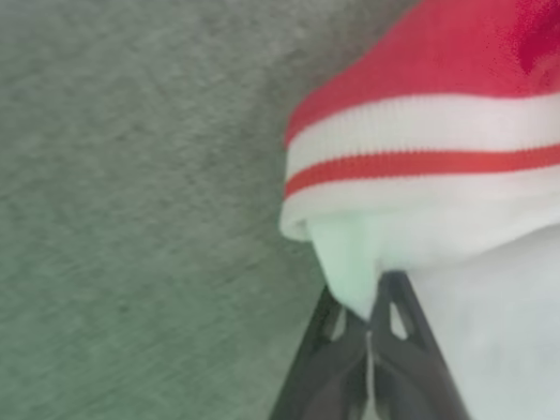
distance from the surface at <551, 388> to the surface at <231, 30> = 10.7 cm
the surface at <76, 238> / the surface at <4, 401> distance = 3.2 cm
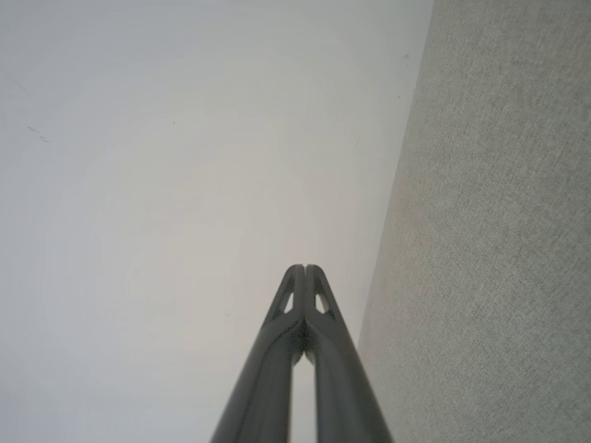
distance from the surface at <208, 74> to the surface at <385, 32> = 30.1 cm
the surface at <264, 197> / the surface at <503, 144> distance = 42.3 cm
